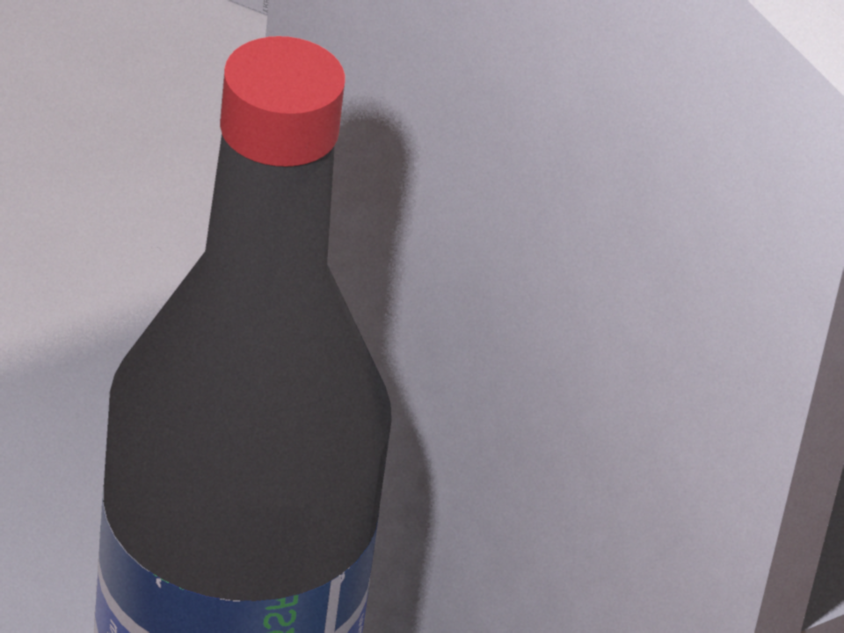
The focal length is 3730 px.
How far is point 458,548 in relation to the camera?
1.072 metres

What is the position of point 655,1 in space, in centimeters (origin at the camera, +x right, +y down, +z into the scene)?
(5.6, -7.5, 89.2)

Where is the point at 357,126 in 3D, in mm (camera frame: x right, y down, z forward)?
(-18, -53, 1048)

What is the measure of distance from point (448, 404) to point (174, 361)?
0.357 feet

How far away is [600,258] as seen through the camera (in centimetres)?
95.2

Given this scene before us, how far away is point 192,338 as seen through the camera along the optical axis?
0.965 metres

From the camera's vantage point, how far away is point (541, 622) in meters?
1.041

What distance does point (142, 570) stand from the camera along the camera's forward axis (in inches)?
39.49

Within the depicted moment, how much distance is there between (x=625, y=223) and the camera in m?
0.936

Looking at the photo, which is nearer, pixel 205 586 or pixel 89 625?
pixel 205 586

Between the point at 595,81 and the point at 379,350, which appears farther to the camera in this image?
the point at 379,350

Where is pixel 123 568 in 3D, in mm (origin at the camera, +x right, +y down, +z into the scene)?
(-81, 68, 1011)

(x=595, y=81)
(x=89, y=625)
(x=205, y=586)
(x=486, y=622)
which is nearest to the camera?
(x=595, y=81)

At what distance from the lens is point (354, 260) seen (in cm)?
107.4

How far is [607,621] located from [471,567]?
2.84 inches

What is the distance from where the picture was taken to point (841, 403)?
2.932ft

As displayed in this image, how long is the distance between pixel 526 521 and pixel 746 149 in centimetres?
18.7

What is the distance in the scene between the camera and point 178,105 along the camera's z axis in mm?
1379

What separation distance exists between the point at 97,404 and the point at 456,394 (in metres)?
0.247

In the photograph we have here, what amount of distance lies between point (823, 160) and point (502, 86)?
0.140m

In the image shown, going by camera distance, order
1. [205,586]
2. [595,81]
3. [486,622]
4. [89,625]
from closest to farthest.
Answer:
1. [595,81]
2. [205,586]
3. [486,622]
4. [89,625]

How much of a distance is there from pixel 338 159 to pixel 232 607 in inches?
5.58

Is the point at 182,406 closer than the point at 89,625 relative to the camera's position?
Yes
